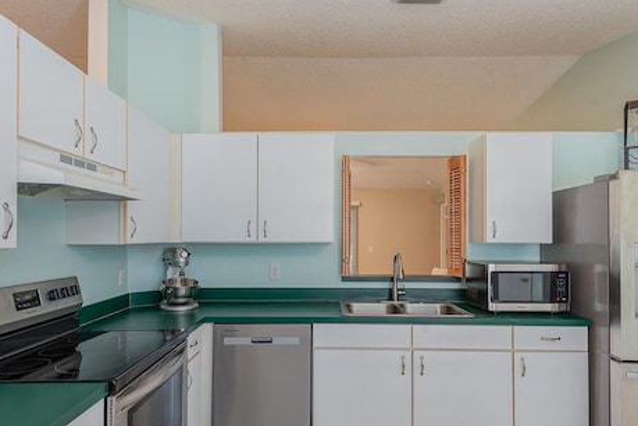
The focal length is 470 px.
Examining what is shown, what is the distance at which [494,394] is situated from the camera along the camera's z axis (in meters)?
2.67

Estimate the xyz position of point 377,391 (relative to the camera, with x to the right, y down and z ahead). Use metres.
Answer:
(0.34, 1.05, 2.69)

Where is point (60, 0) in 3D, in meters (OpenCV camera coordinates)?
(-1.56, -1.27, 2.84)

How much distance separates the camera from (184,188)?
304cm

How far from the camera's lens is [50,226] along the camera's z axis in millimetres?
2276

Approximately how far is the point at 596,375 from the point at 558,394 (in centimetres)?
24

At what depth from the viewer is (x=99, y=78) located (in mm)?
2788

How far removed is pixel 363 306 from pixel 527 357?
3.49 feet

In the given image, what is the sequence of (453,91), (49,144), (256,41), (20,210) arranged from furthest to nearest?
1. (453,91)
2. (256,41)
3. (20,210)
4. (49,144)

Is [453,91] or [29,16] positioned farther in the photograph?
[453,91]

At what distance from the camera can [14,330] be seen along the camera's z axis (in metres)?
1.89

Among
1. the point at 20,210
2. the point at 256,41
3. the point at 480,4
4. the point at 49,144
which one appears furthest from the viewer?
the point at 256,41

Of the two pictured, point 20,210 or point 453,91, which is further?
point 453,91

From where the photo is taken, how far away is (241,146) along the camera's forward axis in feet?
10.0

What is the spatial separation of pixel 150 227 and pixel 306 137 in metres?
1.13

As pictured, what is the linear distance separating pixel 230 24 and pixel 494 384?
2.82m

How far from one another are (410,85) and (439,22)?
1.35m

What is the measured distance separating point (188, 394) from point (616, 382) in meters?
2.27

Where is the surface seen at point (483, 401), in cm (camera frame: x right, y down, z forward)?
(95, 110, 267)

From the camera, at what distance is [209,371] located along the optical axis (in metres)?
2.67

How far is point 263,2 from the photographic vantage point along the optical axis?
112 inches

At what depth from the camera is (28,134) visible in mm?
1605

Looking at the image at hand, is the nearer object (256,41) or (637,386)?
(637,386)
